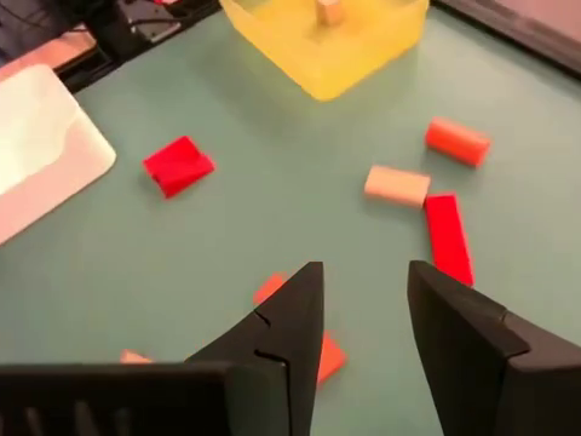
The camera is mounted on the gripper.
Which way would a fan aimed from the orange triangle block at (333, 355) at the red bar at (441, 205) push the air, left or right as seen by the camera? Right.
If a pointer landed on the orange triangle block at (333, 355) when it was meant for the red bar at (441, 205), which direction would correct it, right or left? Right.
